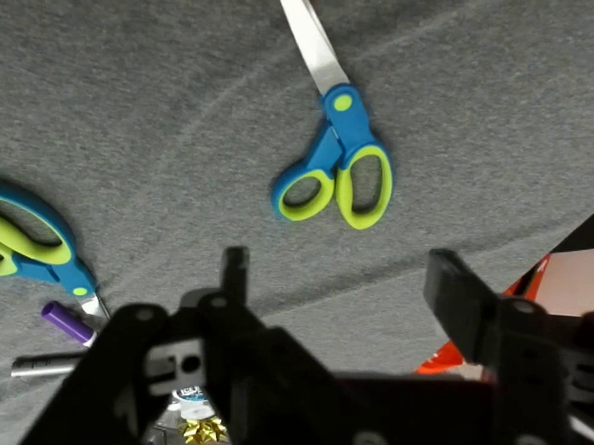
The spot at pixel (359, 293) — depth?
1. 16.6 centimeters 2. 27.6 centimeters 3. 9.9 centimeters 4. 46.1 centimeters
4
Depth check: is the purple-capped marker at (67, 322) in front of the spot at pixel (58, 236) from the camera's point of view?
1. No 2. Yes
1
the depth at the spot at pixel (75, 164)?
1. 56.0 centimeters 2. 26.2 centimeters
2
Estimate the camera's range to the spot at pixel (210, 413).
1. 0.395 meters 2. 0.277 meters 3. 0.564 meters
3
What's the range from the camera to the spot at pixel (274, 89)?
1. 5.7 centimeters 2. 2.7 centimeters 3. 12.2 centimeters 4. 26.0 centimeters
4
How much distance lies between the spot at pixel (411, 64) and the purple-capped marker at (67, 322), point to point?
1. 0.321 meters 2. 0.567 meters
1
